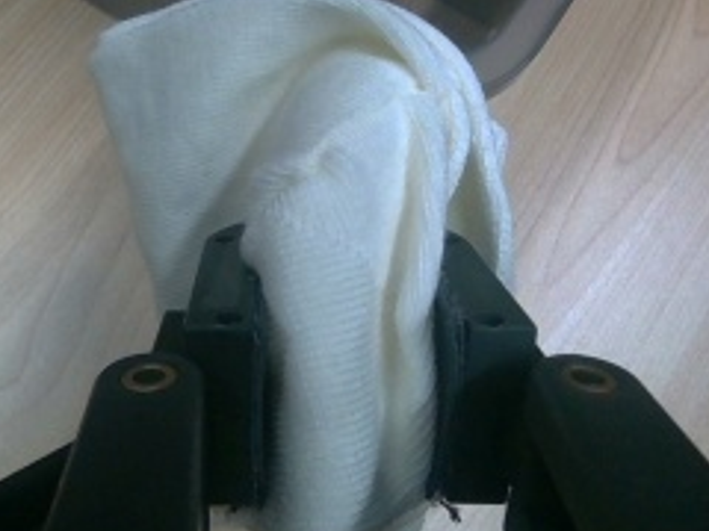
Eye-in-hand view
[request] Who's farther from the camera here, point (x=36, y=181) or the white cloth located at (x=311, y=125)?
[reply] Point (x=36, y=181) is more distant.
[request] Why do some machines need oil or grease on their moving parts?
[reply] Lubrication reduces friction and wear between parts that rub against each other.
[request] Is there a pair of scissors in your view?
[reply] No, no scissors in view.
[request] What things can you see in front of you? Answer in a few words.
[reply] A white cloth, a wood-look surface, part of a greyish object, and my gripper's jaws.
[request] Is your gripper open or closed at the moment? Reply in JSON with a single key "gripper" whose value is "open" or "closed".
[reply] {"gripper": "open"}
